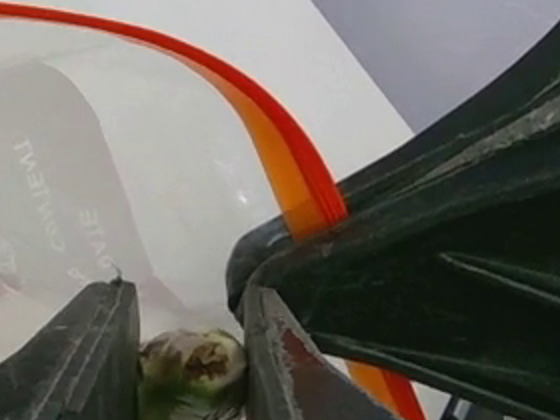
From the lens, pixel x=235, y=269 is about 16.1 centimeters away.
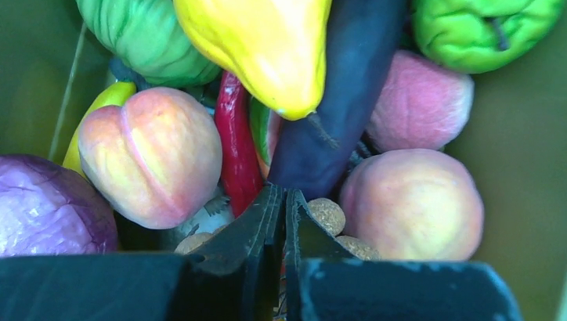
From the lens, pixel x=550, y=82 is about 15.8 centimeters away.
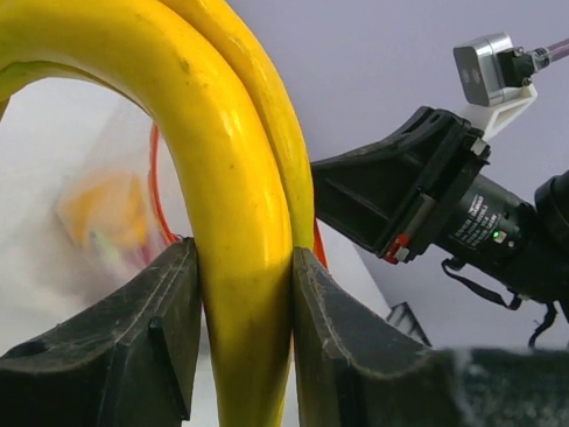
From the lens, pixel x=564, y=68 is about 73.7 centimeters away.
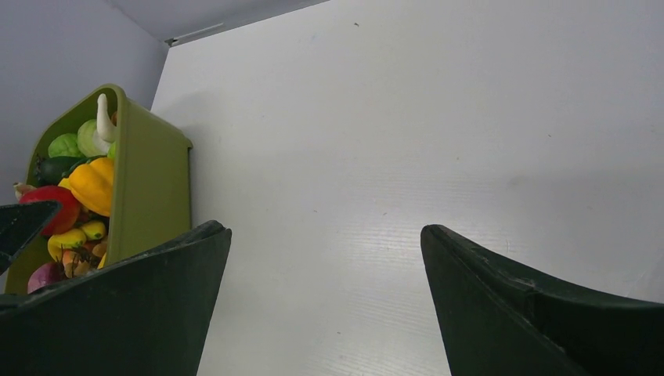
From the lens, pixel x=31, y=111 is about 64.4 centimeters away.
